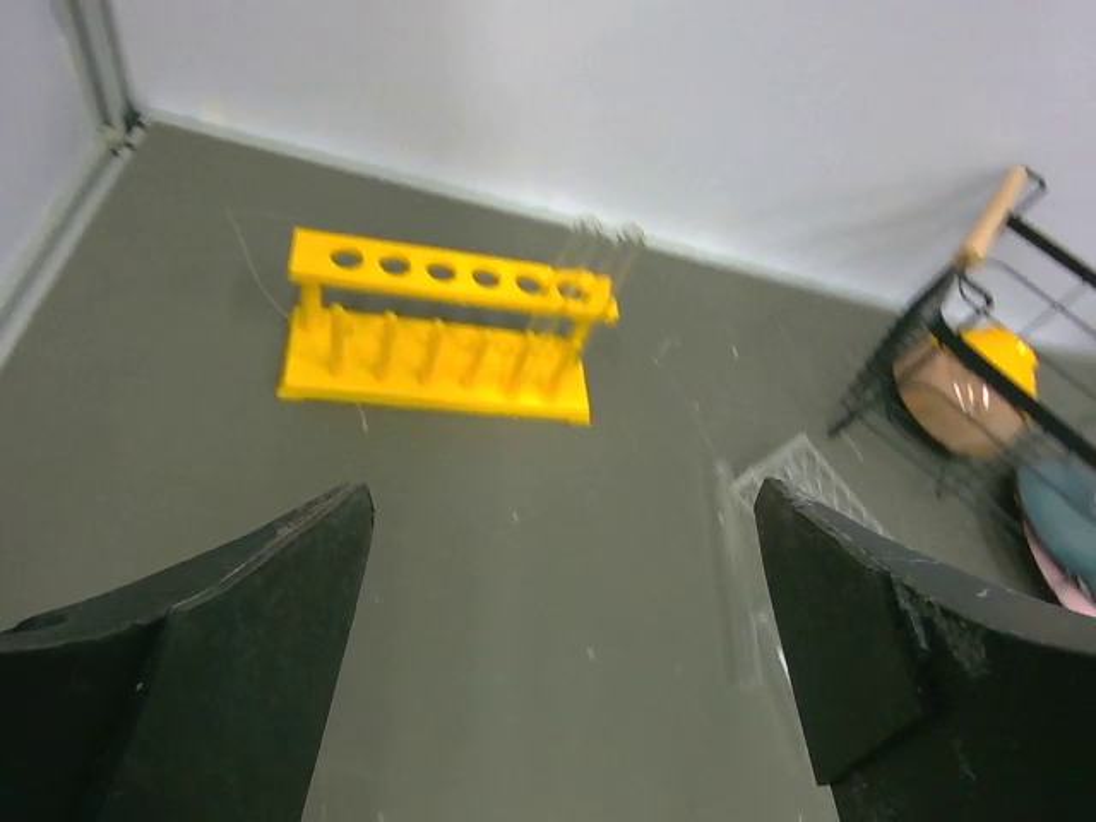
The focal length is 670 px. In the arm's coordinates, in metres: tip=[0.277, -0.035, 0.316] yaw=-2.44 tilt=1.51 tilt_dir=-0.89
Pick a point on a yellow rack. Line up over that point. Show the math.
Yellow rack: at (389, 358)
Where the gripper would land: (405, 743)
Offset right in the picture ≈ -0.051 m
Offset up in the picture ≈ 0.239 m
Picture right, in the arm's axes = (cos(yaw), sin(yaw)) = (cos(-2.44), sin(-2.44)) = (-0.764, -0.645)
Picture up, in the arm's axes = (-sin(yaw), cos(yaw)) = (0.645, -0.764)
Move = offset right · picture right + offset up · picture up = -0.051 · (-0.764, -0.645) + 0.239 · (0.645, -0.764) = (0.193, -0.150) m
Goal = tip + move = (0.277, -0.035) + (0.193, -0.150) = (0.470, -0.185) m
Length of the move = √(0.193² + (-0.150)²) = 0.244 m
Lined up before moving (within 0.02 m)? 0.244 ≥ 0.02, so no
